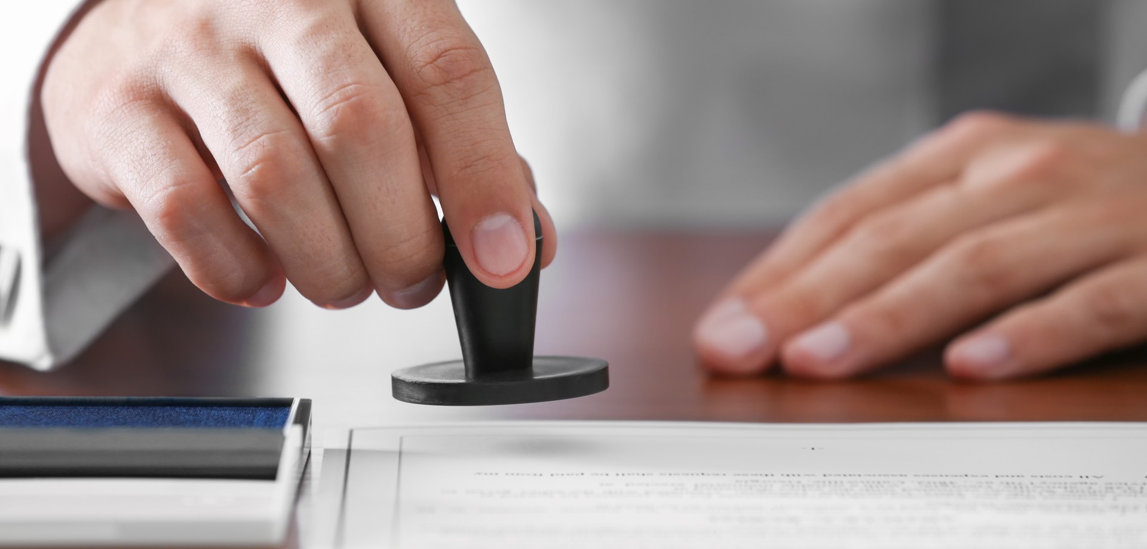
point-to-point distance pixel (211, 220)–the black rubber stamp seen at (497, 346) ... 6.0 centimeters
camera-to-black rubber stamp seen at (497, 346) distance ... 26.0 centimeters
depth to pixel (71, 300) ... 35.1 centimeters
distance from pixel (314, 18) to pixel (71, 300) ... 14.4 centimeters
